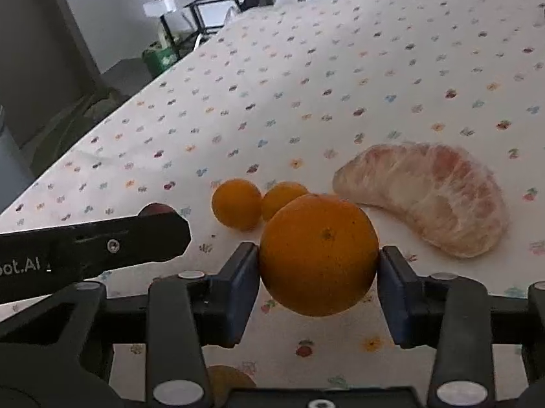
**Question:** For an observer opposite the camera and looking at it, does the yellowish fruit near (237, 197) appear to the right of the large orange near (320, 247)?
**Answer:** yes

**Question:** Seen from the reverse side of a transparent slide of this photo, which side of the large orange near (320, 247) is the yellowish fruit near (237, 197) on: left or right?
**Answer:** right

